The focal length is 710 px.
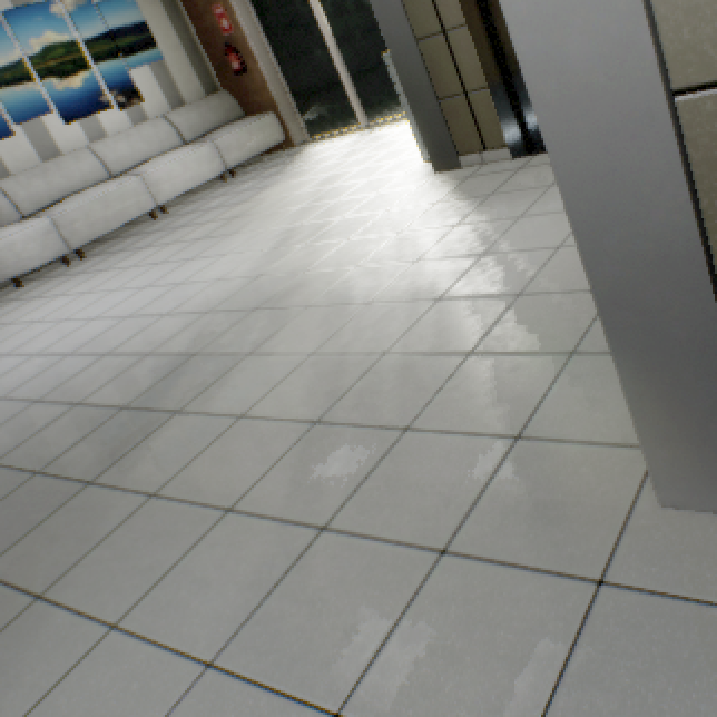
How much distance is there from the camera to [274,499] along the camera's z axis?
2792 millimetres

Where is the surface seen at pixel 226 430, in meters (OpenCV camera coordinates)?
(-0.56, 0.30, 3.45)

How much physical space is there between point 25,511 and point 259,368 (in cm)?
116

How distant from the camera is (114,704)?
228 centimetres

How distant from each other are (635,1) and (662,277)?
60cm

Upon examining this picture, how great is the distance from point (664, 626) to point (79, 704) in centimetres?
166

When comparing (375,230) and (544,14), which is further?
(375,230)

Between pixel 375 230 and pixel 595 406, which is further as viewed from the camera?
pixel 375 230

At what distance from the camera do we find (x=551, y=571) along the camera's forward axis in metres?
1.91

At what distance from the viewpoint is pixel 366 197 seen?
6.32m

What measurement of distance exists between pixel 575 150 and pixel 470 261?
8.44 feet

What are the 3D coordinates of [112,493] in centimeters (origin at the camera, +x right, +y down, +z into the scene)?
(-100, 54, 340)

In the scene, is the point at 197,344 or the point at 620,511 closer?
the point at 620,511

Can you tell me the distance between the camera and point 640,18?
3.91 feet

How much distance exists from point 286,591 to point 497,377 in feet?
3.58

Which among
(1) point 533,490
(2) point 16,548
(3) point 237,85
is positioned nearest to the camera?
(1) point 533,490

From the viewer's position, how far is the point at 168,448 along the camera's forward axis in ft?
11.6

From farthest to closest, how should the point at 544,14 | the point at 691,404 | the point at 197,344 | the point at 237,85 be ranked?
the point at 237,85, the point at 197,344, the point at 691,404, the point at 544,14

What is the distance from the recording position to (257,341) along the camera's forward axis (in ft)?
14.0

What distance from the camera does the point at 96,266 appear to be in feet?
26.9

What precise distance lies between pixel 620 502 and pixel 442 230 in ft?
9.79

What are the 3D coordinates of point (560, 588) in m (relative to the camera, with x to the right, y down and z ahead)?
(0.53, 0.58, 1.85)

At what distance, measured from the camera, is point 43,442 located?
14.0 feet
